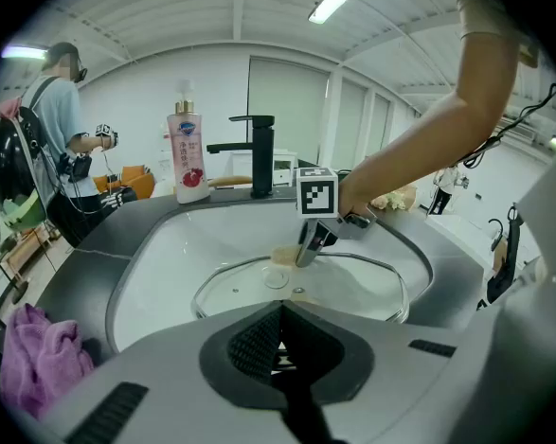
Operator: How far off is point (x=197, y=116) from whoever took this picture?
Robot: 0.24 meters or so.
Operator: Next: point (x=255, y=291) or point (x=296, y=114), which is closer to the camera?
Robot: That's point (x=255, y=291).
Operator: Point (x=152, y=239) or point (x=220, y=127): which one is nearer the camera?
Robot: Closer: point (x=152, y=239)
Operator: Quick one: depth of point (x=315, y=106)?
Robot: 2.42 meters from the camera.
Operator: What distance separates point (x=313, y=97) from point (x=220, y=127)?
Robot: Close to 1.91 meters.
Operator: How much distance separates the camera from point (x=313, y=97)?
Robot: I'd estimate 2.33 meters.
